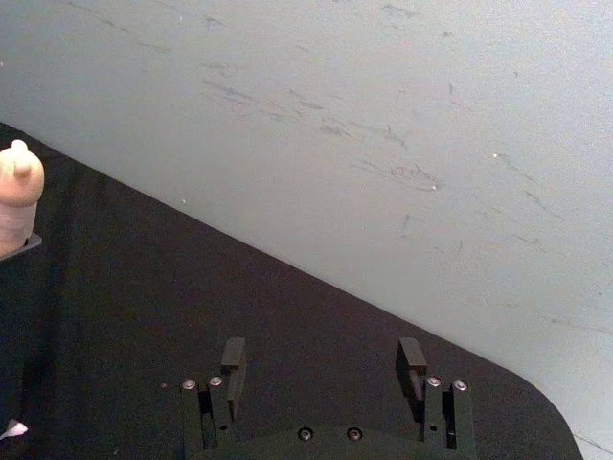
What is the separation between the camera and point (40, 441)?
8.61 inches

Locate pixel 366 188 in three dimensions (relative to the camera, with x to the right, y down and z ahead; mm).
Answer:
(66, -45, 403)

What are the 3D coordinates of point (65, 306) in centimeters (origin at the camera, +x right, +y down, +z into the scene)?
(-18.5, 5.9, 29.0)

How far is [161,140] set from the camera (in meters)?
0.45

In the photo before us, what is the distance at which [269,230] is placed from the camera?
45.4 centimetres

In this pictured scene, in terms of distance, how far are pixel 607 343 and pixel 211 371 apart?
0.41 meters

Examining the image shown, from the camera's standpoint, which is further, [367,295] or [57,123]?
[57,123]

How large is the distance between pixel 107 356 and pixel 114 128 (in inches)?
12.02

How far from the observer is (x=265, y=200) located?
1.446 feet

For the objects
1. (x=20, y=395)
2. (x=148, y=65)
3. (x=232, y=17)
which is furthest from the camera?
(x=148, y=65)

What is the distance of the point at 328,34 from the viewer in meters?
0.36

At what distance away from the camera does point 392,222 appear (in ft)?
1.34

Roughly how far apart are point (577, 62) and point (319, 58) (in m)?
0.22

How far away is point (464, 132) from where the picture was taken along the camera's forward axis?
0.36 metres

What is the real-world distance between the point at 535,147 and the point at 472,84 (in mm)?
82

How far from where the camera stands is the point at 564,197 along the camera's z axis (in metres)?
0.35

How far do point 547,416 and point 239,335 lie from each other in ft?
1.07

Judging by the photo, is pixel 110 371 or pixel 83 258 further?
pixel 83 258

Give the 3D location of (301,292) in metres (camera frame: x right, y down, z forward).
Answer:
(-0.003, 0.068, 0.410)

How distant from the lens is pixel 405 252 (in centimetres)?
41.6

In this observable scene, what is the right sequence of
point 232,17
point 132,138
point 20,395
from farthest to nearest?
point 132,138 → point 232,17 → point 20,395

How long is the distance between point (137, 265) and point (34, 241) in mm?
207

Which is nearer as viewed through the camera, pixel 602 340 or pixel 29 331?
pixel 29 331
